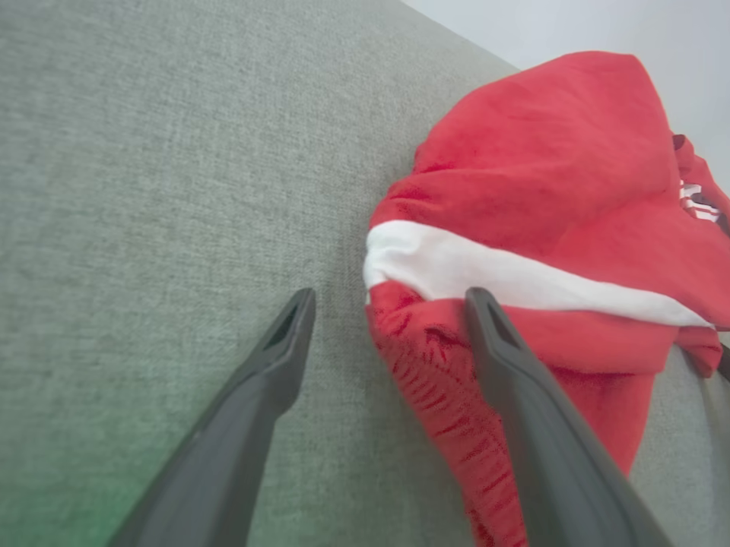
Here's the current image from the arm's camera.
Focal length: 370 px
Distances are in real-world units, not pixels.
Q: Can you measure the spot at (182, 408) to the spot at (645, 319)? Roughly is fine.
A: approx 173 mm
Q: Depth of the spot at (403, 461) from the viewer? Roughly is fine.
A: Roughly 107 mm from the viewpoint.
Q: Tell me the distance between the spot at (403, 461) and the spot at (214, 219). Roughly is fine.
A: About 92 mm apart.
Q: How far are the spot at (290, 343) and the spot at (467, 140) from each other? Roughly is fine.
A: About 110 mm, straight-line.
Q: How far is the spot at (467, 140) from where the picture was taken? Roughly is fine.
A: I'd estimate 148 mm.
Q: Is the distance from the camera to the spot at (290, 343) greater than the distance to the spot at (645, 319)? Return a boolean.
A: False
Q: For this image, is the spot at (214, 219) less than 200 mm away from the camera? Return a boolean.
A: True
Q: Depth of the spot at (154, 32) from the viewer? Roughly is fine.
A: Roughly 139 mm.
